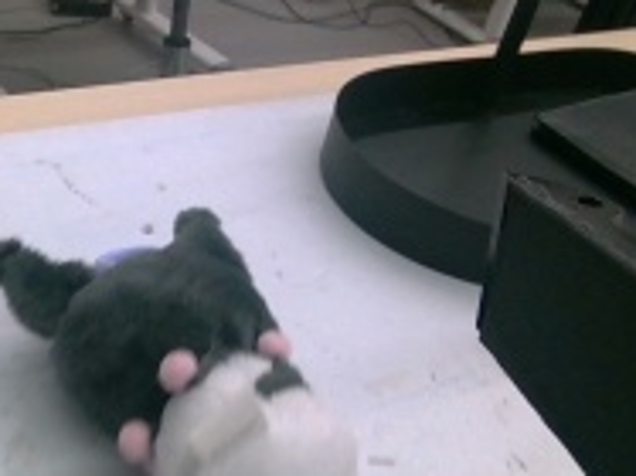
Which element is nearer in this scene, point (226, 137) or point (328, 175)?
point (328, 175)

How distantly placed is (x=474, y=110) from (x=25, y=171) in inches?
10.66

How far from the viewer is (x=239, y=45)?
208.9 cm

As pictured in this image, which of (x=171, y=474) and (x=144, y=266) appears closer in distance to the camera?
(x=171, y=474)

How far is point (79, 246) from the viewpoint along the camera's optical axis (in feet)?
0.959

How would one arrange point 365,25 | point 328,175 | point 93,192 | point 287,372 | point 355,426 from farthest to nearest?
point 365,25 > point 328,175 > point 93,192 > point 355,426 > point 287,372

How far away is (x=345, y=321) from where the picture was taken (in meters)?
0.295

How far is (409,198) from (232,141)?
109 mm

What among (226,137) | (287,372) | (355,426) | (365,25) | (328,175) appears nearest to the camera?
(287,372)

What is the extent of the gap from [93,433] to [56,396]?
0.019 m

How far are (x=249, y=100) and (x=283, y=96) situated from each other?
0.024 metres

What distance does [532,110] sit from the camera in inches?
19.14

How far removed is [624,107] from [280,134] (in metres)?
0.211

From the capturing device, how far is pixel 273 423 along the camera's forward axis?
0.179 meters

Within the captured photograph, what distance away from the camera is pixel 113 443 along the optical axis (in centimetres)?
22.4

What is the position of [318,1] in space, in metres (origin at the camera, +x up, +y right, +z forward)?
(0.797, -0.006, 2.516)

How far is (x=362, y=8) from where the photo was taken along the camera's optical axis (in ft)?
8.303

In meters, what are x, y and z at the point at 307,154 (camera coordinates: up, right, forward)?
(0.044, -0.007, 0.392)

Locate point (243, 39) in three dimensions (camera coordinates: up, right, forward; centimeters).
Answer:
(57.7, -21.9, 212.7)

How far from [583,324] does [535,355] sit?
1.1 centimetres

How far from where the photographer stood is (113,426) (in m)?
0.199

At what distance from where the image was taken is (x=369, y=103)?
41.6 centimetres

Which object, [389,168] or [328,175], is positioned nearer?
[328,175]
